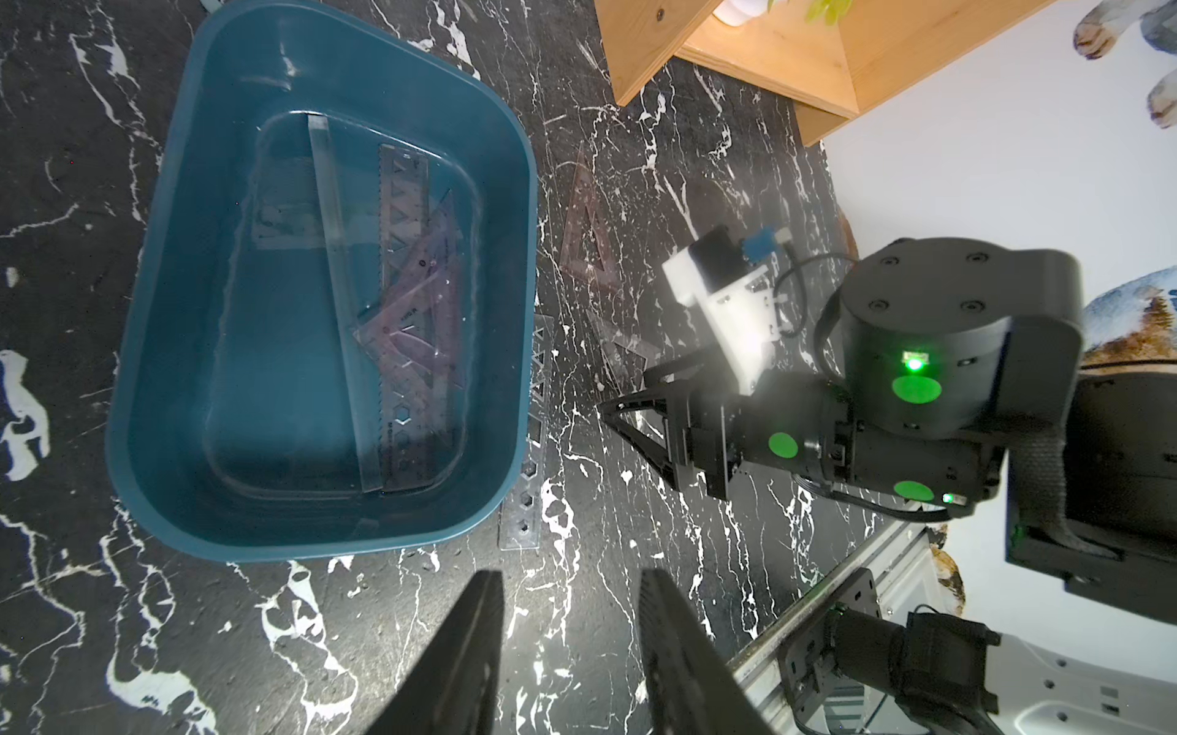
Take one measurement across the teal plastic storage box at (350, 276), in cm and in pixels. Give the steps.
True span ≈ 24.4 cm
Endpoints: (289, 559), (402, 42)
Apparent span = √((402 − 289)² + (559 − 42)²) = 529 px
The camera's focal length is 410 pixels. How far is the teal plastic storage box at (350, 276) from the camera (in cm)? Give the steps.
Depth = focal length × true span / apparent span = 410 × 24.4 / 529 = 18.9 cm
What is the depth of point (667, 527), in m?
0.36
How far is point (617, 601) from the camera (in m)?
0.32
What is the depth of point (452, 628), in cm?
7.2
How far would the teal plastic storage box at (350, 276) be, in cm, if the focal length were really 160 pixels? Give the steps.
Depth = focal length × true span / apparent span = 160 × 24.4 / 529 = 7.4 cm
